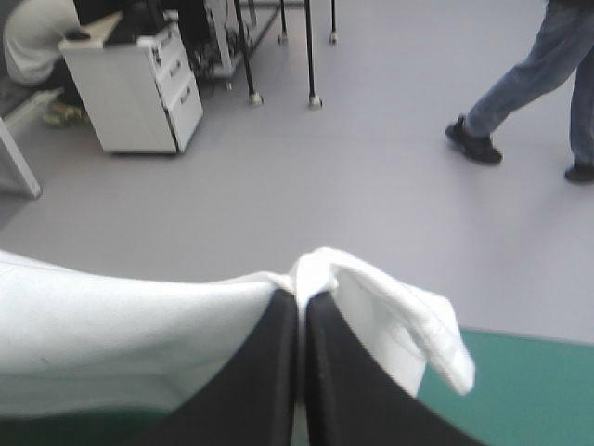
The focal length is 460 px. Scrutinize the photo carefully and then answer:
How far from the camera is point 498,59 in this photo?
271.8cm

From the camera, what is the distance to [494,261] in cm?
162.5

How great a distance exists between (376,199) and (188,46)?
4.888 ft

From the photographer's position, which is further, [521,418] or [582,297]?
[582,297]

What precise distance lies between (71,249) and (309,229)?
3.183 ft

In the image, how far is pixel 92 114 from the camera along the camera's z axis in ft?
7.30

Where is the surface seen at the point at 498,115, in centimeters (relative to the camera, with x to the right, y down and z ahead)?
(83.3, -35.3, 190.2)

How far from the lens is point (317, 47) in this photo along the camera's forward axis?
9.957 ft

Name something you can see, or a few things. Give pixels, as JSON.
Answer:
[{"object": "T-shirt", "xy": [112, 334]}]

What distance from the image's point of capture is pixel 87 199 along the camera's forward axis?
6.971ft

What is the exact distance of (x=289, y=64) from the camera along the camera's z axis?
298.2cm

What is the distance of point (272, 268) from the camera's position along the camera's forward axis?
5.596ft

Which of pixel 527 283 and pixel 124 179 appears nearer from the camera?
pixel 527 283

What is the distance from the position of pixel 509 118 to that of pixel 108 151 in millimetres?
2037

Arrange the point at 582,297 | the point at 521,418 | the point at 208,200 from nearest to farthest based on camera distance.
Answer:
the point at 521,418 → the point at 582,297 → the point at 208,200

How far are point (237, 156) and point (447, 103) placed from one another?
3.718ft

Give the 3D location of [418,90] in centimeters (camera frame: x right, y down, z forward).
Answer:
(67.0, -61.1, 253.7)

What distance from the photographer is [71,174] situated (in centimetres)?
228.3
